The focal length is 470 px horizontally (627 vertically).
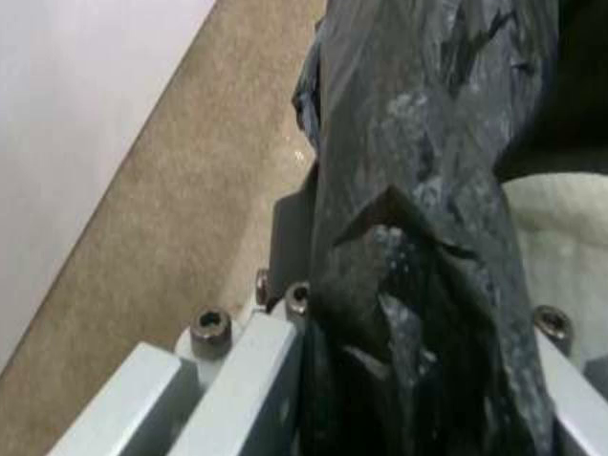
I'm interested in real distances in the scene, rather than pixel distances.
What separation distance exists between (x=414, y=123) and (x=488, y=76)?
0.086ft

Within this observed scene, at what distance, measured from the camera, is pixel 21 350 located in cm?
40.4

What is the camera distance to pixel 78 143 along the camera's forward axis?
1.279 ft

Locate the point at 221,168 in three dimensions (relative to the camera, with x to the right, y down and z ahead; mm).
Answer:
(-95, -52, 538)

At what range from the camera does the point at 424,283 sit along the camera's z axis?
0.277 ft

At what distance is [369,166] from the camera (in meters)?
0.089

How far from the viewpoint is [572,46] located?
169 mm

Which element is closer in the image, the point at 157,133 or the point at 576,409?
the point at 576,409

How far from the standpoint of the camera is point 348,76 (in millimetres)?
98

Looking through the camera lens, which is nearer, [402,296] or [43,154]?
[402,296]

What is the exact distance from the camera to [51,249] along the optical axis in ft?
1.280

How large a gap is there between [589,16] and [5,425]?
1.440 ft

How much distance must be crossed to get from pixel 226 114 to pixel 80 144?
0.213 meters

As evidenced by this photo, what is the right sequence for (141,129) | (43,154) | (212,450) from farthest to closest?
(141,129) → (43,154) → (212,450)

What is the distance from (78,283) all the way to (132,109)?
13.9 cm

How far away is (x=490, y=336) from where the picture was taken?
0.259ft

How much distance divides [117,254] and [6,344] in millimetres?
119

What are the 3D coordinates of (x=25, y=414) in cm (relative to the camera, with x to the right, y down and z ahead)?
(-22.7, 11.3, 38.4)

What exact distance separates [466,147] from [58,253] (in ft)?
1.316

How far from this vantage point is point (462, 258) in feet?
0.268

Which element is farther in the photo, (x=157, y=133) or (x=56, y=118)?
(x=157, y=133)

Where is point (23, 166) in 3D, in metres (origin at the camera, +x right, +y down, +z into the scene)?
(-0.196, -0.032, 0.323)

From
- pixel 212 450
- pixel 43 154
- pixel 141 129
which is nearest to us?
pixel 212 450
